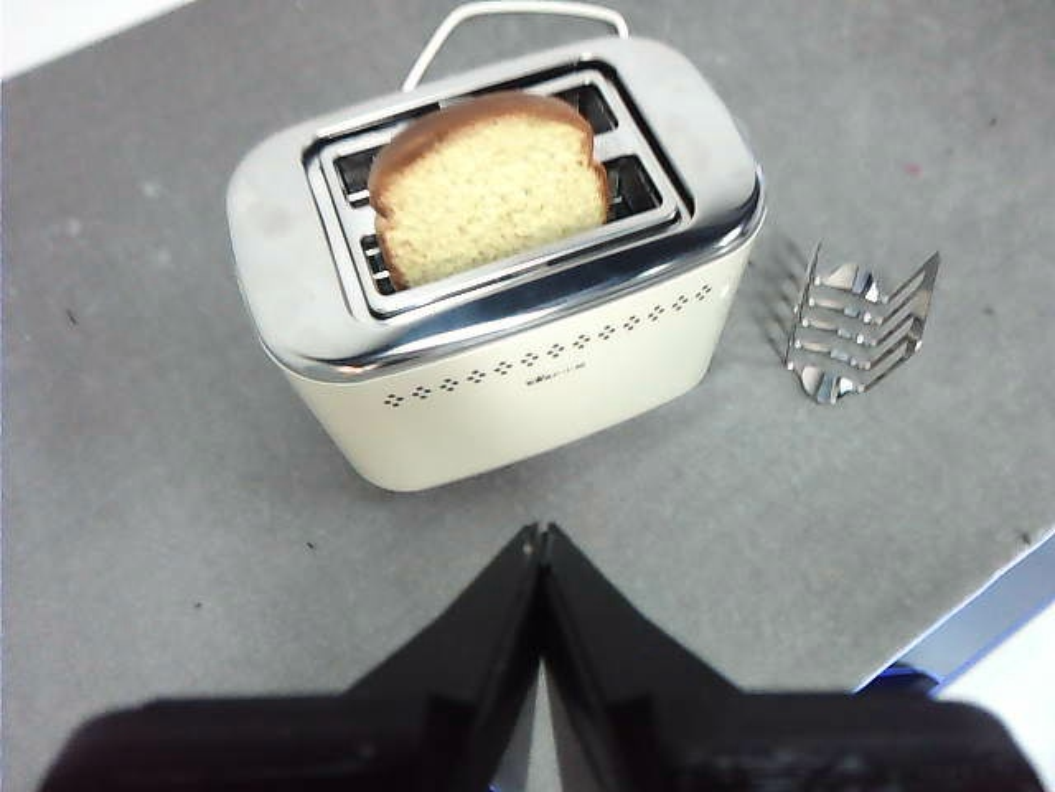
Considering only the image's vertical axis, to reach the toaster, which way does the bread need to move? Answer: Down.
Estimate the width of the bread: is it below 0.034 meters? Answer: No.
